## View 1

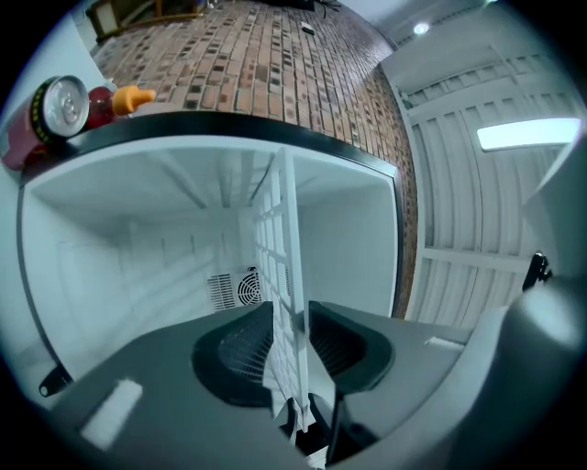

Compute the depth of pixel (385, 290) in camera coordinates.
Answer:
18 cm from the camera.
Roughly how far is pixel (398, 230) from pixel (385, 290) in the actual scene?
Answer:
About 9 cm.
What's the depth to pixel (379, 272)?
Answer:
About 18 cm.
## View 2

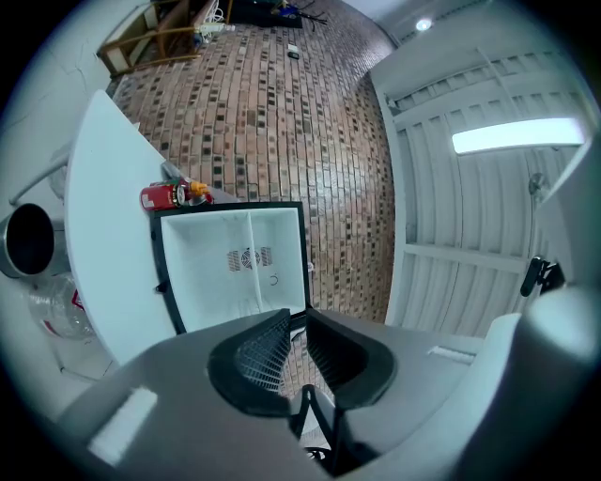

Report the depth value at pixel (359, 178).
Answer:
I'd say 105 cm.
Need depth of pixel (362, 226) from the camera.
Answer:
That's 111 cm.
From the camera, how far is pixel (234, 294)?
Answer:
I'd estimate 58 cm.
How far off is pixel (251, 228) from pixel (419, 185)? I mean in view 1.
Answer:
Somewhere around 165 cm.
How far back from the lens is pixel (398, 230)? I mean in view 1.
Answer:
17 cm, roughly.
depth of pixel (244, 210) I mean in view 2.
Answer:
Pixel (244, 210) sits about 40 cm away.
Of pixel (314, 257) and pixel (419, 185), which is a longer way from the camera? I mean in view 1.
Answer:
Pixel (419, 185) is the more distant one.
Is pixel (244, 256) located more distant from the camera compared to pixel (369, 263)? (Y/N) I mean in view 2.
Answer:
N
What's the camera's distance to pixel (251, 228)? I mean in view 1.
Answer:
25 cm.
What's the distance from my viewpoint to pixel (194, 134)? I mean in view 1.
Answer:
Looks like 6 cm.
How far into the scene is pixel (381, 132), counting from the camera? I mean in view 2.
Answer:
117 cm from the camera.
